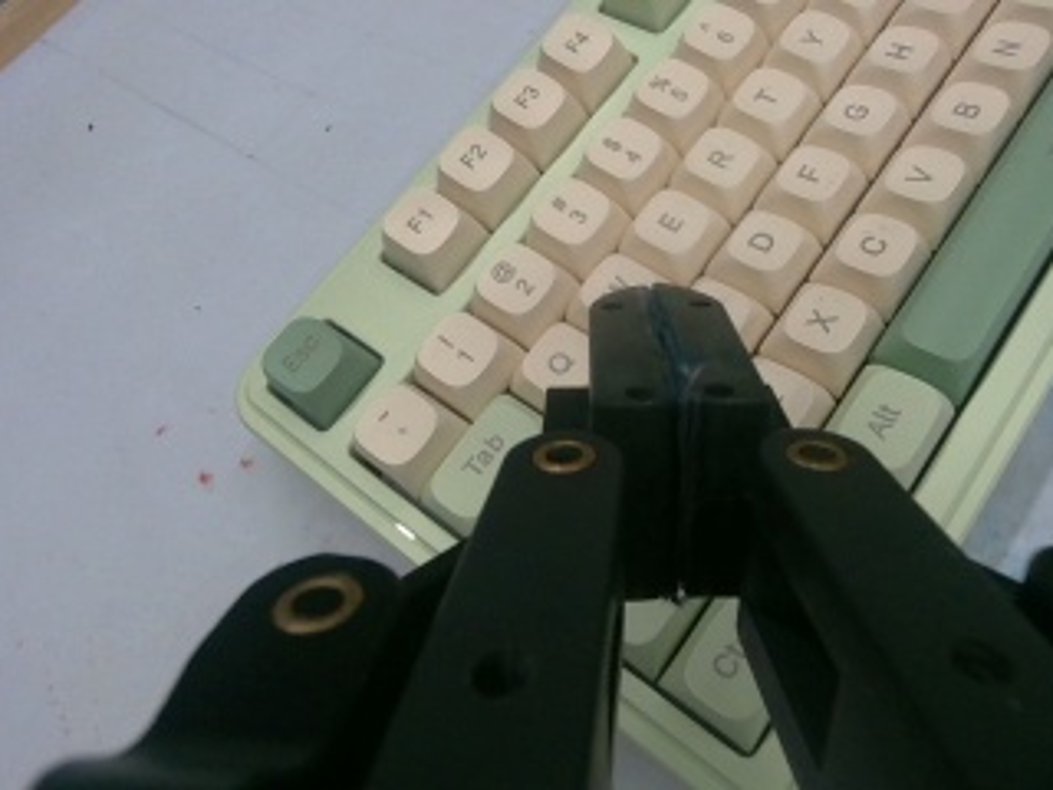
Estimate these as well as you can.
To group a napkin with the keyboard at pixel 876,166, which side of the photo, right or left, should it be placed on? right
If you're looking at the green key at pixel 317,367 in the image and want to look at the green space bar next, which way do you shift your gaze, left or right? right
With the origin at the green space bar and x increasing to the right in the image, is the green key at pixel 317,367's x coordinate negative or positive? negative
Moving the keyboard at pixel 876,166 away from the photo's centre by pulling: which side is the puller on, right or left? right
